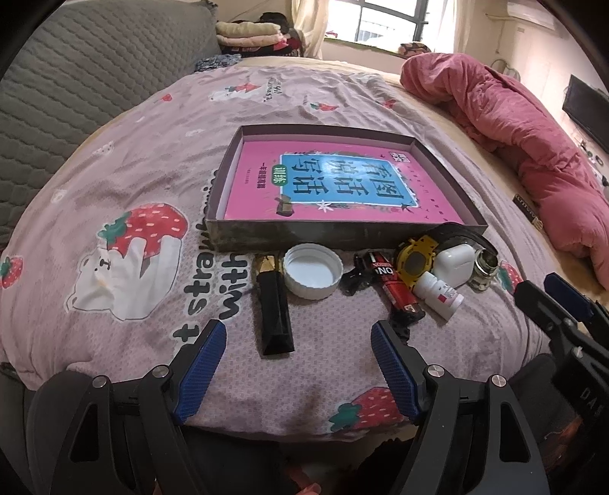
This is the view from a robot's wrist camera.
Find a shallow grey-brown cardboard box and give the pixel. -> 342,234
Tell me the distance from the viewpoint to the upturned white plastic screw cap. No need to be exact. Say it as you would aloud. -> Twenty centimetres.
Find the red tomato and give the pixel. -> No red tomato in this image.
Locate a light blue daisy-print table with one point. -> Not in frame.
